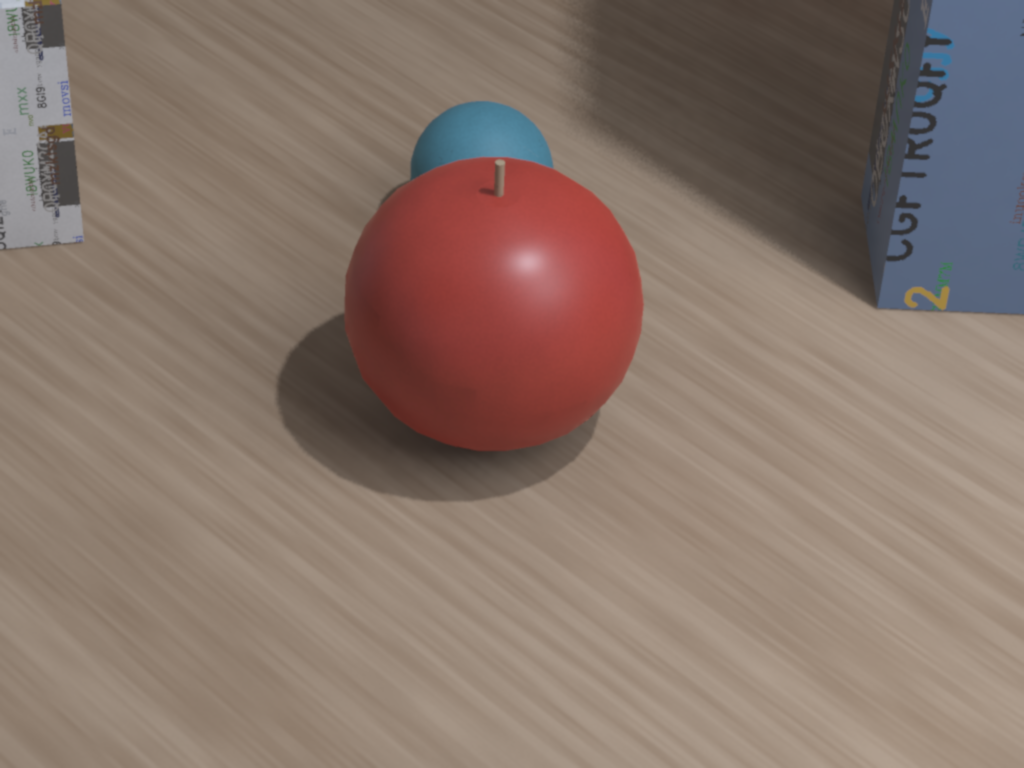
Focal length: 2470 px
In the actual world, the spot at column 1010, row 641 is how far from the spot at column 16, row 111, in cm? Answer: 31.2cm.
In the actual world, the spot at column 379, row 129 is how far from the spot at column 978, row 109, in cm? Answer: 20.1cm.
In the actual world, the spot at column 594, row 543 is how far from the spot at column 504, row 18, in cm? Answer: 25.0cm.
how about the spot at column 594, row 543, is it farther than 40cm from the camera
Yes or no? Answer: Yes.
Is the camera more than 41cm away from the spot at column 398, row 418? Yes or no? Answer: Yes.
